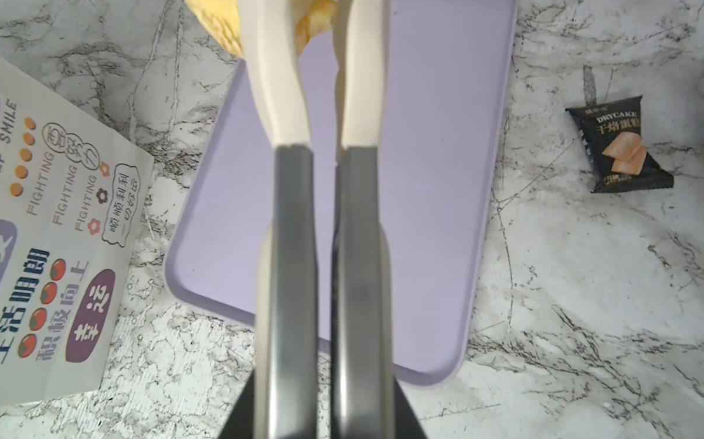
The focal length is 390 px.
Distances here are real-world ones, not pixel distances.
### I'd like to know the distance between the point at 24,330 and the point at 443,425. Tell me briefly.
My estimate is 12.3 inches.

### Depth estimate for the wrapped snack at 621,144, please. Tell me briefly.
It's 12.5 inches away.

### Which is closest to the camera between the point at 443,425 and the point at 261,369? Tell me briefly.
The point at 261,369 is nearer the lens.

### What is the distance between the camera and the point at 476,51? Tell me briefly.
Its depth is about 14.8 inches.

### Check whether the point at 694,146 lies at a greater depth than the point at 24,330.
Yes.

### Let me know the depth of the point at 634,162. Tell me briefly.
Roughly 12.4 inches.

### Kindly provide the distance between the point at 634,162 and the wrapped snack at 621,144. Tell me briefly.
That's roughly 0.6 inches.

